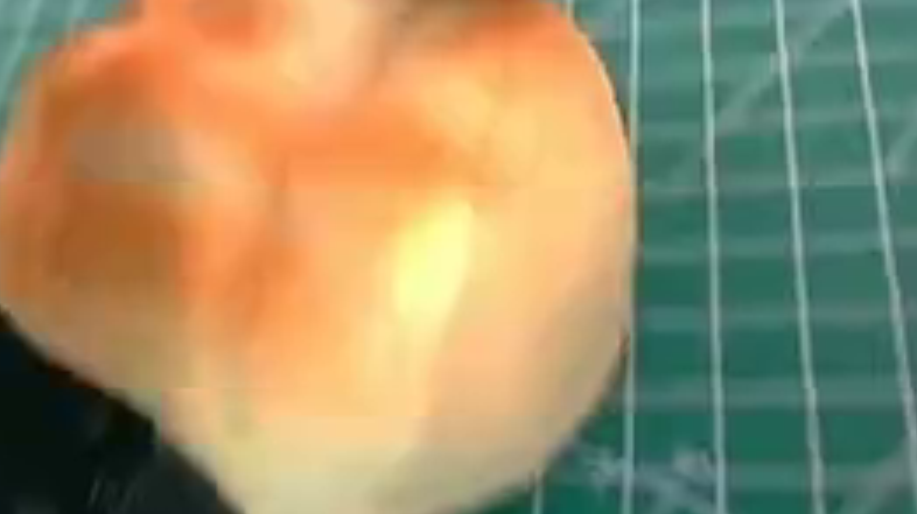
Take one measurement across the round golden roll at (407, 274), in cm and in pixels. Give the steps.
True size: about 6.3 cm
Endpoints: (115, 15), (576, 424)
Size in the image = sqrt((576 - 115)^2 + (424 - 15)^2) = 616 px
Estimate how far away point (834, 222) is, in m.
0.162
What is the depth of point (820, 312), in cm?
15.5
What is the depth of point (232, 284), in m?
0.127
